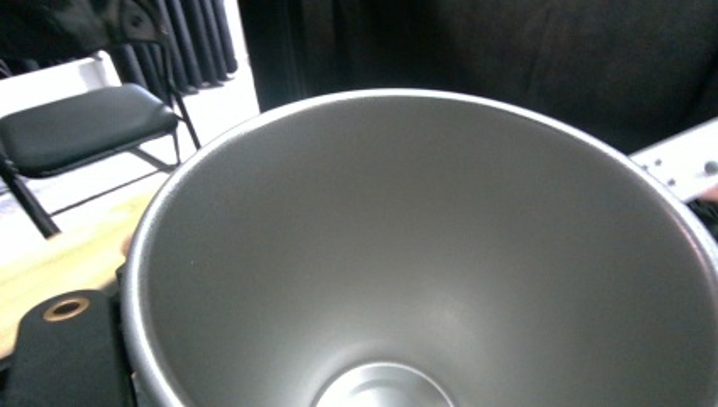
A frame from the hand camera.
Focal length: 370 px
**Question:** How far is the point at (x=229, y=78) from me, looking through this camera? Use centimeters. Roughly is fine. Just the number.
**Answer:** 229

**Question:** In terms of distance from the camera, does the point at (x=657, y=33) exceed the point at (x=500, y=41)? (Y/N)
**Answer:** N

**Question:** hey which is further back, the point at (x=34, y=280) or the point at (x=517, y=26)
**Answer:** point at (x=517, y=26)

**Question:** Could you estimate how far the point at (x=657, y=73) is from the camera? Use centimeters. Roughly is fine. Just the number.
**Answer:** 88

